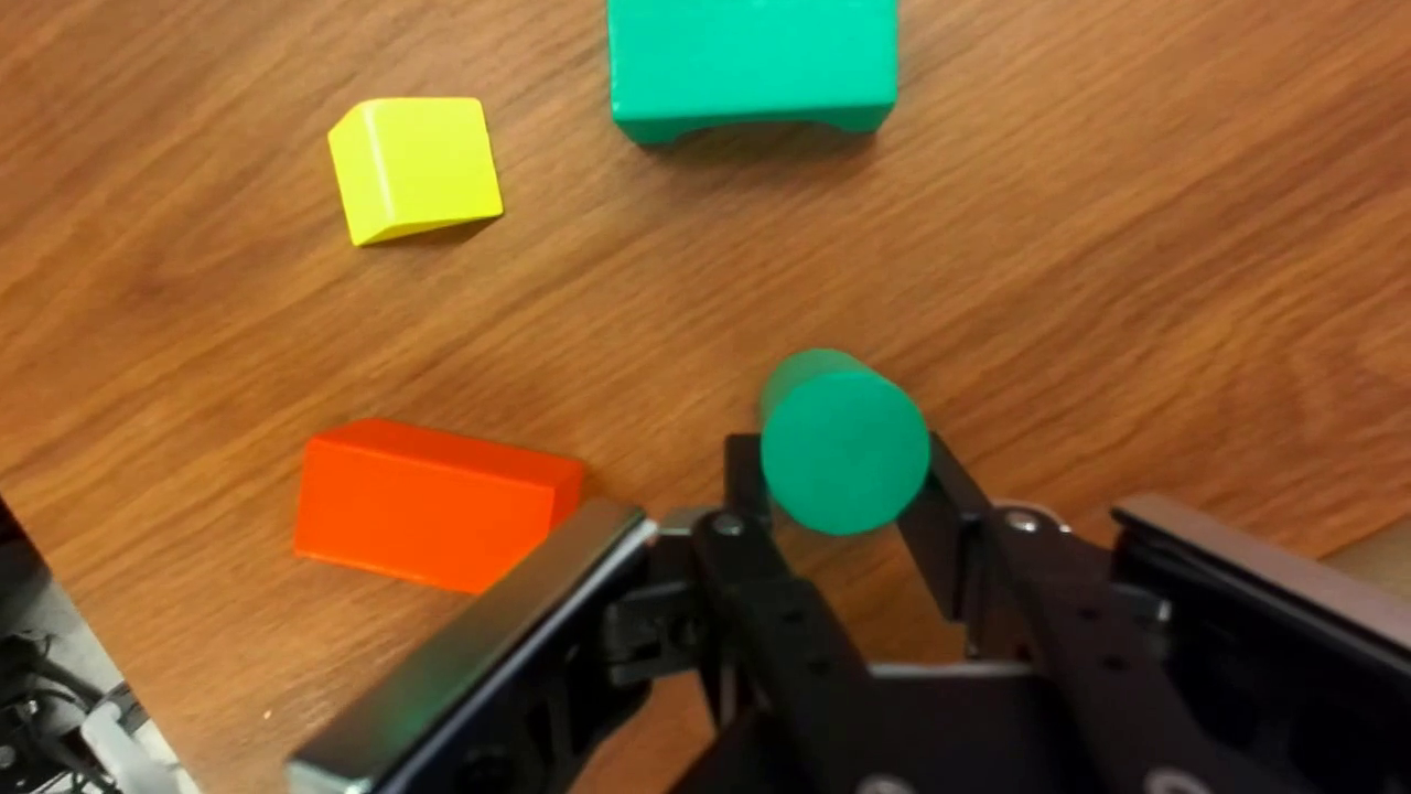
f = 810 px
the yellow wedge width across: 3.9 centimetres
